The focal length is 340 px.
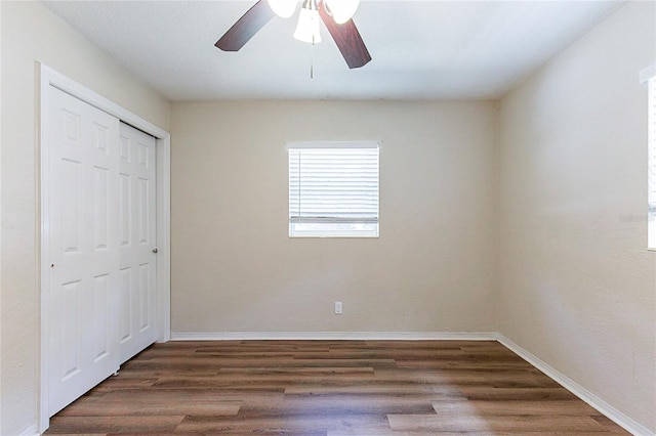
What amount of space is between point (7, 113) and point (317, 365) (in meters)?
2.63

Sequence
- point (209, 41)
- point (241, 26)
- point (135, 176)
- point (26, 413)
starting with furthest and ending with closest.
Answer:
point (135, 176), point (209, 41), point (26, 413), point (241, 26)

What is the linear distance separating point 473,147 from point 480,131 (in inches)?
7.3

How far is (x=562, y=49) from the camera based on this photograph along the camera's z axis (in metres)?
2.51

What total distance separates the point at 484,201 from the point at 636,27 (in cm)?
184

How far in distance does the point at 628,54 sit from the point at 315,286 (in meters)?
2.95

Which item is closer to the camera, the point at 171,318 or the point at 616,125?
the point at 616,125

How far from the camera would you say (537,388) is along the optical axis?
248 centimetres

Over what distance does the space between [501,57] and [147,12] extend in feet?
8.17

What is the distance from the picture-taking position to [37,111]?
194cm

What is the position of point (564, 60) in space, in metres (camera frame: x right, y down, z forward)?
(1.76, -1.17, 2.53)

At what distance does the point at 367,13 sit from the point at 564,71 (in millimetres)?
1608

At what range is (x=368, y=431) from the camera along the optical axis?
1990mm

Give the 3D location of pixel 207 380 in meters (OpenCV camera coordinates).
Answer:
(-0.93, 1.25, 2.62)

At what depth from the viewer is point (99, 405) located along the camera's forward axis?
2268 mm

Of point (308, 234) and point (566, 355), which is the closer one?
point (566, 355)

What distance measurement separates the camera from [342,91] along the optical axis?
10.7 feet

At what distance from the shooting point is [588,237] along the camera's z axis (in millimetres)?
2305

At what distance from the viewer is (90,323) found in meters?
2.45

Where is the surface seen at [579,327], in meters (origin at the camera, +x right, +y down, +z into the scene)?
(1.75, 0.76, 2.37)

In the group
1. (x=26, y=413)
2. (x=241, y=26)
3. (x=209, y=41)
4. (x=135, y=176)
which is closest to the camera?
(x=241, y=26)

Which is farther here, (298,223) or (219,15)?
(298,223)

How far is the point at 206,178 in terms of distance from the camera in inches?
139
